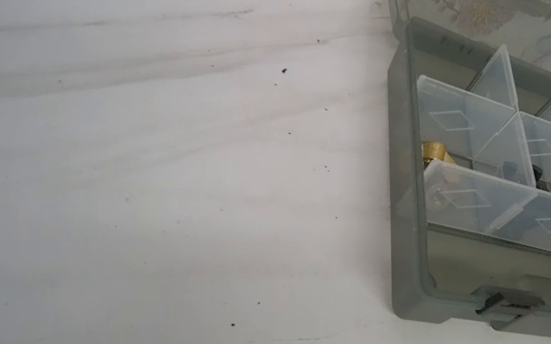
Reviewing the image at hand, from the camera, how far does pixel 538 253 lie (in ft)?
0.85

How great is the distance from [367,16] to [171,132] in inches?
7.62

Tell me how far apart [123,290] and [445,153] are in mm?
205

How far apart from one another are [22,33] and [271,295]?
0.615ft

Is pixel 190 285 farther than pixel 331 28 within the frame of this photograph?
No

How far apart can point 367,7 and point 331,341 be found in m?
0.27

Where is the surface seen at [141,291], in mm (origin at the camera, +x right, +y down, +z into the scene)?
(-58, 53, 212)

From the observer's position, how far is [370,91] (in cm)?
31.3

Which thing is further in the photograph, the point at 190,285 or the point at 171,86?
the point at 171,86

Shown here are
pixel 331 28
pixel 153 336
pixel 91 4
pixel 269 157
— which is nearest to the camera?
pixel 153 336

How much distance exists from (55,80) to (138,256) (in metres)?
0.10

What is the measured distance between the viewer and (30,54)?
273 millimetres

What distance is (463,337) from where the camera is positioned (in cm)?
22.0

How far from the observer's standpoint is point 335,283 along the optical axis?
22.7cm

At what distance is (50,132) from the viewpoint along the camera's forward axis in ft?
0.82

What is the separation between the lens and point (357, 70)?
1.057 feet

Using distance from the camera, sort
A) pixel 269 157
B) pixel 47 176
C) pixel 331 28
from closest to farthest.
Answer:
pixel 47 176 < pixel 269 157 < pixel 331 28

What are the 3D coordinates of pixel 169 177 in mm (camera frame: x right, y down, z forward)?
(-51, 4, 247)

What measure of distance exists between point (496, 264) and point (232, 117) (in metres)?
0.19

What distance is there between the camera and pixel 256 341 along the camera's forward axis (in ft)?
0.68

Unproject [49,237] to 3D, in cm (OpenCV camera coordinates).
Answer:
(-9.5, 2.9, 22.0)

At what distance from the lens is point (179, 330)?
204mm

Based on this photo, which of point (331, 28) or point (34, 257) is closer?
point (34, 257)
